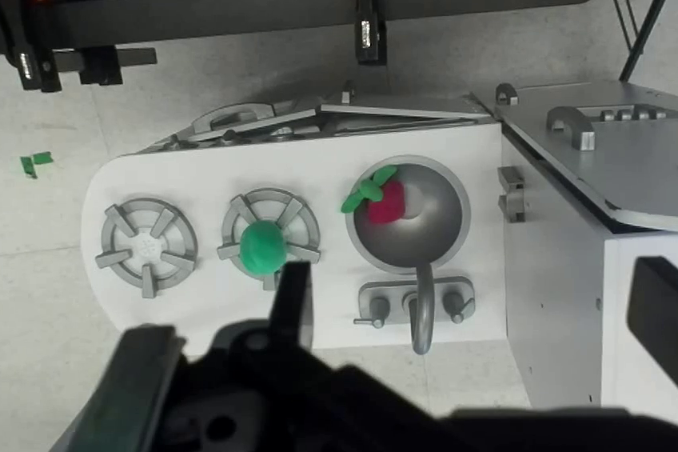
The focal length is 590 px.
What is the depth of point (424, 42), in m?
1.133
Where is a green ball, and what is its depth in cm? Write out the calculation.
Pixel: (264, 247)
Edge pixels: (262, 221), (262, 274)
Apparent size = 274 − 221 = 53 px
Physical size ≈ 6.7 cm
Distance = focal length × physical size ÷ apparent size = 590 × 6.7 ÷ 53 = 74.6 cm
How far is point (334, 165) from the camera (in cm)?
75.5
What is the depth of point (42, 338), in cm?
144.5
